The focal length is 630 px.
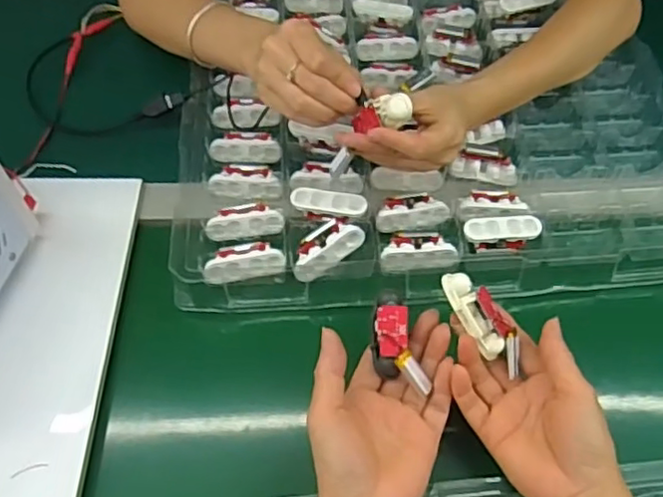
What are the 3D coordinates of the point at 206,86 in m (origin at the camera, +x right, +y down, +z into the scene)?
(-0.118, -0.154, 0.630)

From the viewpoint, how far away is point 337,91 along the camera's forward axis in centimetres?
47.5

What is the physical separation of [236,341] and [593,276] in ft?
1.420

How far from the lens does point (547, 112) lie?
61.6cm

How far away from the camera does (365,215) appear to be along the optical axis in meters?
0.531

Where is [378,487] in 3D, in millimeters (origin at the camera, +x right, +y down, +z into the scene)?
(28, 140, 362)

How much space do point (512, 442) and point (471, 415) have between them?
0.106ft

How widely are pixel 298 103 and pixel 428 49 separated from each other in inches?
9.76

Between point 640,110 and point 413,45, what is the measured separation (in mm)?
236

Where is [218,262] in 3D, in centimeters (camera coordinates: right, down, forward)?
(-8.8, 1.2, 50.9)

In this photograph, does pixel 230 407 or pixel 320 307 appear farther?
pixel 230 407

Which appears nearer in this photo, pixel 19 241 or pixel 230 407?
pixel 19 241

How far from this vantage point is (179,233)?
0.511m

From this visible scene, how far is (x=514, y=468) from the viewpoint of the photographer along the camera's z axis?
39.3cm

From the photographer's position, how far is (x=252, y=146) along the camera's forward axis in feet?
1.934

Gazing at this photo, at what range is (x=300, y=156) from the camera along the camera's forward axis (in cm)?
58.9

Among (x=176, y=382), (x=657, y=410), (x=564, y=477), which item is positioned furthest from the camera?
(x=176, y=382)

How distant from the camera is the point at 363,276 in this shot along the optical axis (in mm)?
514

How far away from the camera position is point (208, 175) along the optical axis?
1.895 ft

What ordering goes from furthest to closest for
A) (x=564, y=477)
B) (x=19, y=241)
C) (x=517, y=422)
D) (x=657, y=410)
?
(x=19, y=241) > (x=657, y=410) > (x=517, y=422) > (x=564, y=477)

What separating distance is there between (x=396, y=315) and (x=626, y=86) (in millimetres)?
386

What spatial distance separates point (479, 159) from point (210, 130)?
247 mm

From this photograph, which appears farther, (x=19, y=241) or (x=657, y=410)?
(x=19, y=241)
